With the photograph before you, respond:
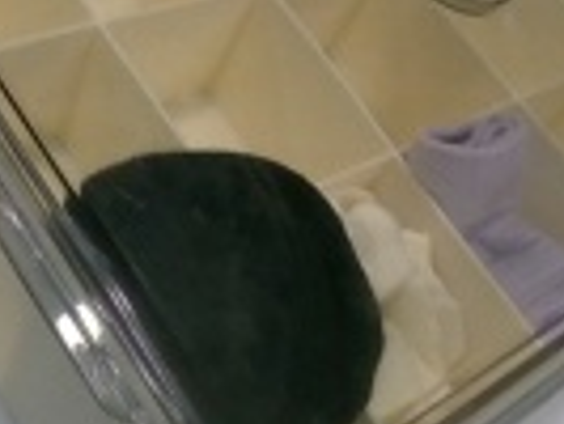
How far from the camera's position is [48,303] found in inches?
6.13

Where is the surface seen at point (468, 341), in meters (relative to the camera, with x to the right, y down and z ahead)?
(0.047, 0.033, 0.236)

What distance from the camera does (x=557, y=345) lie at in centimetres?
19.1

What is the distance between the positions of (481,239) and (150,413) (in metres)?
0.141

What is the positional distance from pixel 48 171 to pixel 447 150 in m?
0.114

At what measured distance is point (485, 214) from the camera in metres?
0.257

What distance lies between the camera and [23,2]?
254 mm

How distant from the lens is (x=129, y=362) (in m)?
0.152

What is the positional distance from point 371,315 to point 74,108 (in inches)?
4.04

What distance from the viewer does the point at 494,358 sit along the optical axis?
181 mm

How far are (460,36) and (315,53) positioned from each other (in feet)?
0.189

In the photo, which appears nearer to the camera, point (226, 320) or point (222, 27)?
point (226, 320)

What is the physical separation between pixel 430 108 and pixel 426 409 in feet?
0.513

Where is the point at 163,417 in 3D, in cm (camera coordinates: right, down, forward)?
(-2.0, 3.4, 14.9)

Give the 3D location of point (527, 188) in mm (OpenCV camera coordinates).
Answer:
(73, -6, 287)

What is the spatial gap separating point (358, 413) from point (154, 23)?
4.60 inches

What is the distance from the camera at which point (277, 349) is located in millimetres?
176

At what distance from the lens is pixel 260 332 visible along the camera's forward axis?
17.4cm

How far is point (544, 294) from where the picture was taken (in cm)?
25.7
